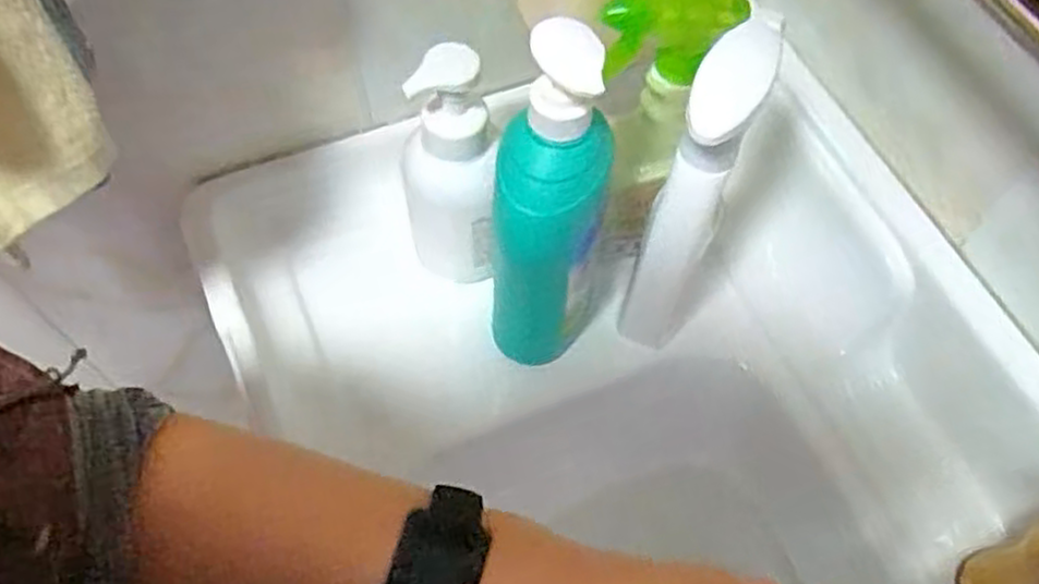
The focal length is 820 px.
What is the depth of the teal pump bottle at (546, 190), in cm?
51.1
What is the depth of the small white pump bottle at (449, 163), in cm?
57.6
